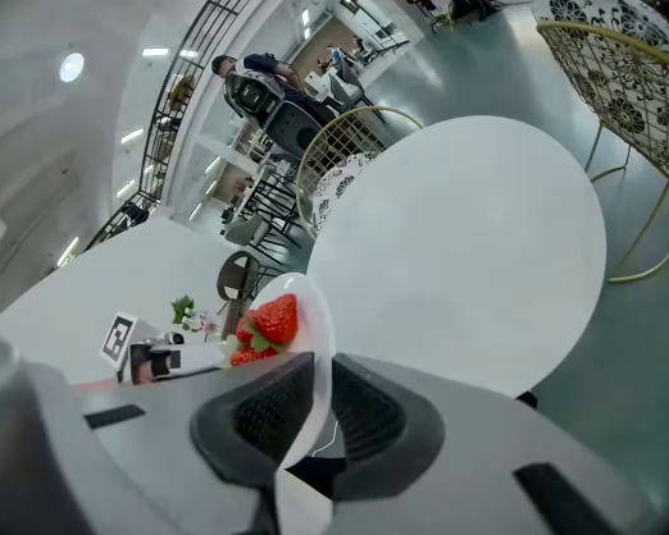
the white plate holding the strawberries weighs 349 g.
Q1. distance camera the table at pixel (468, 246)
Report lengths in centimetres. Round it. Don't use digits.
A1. Twenty centimetres

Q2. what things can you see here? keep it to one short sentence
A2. there are strawberries on a white plate, a round white table, some chairs, a small plant, a railing and a person in a cap.

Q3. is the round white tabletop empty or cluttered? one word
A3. empty

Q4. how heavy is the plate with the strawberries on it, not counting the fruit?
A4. 349 g

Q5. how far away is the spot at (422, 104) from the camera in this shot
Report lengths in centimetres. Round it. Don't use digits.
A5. One hundred fifty-nine centimetres

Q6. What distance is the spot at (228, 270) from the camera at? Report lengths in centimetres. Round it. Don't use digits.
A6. One hundred ninety-nine centimetres

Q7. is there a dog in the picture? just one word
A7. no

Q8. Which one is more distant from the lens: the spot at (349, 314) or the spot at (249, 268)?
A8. The spot at (249, 268)

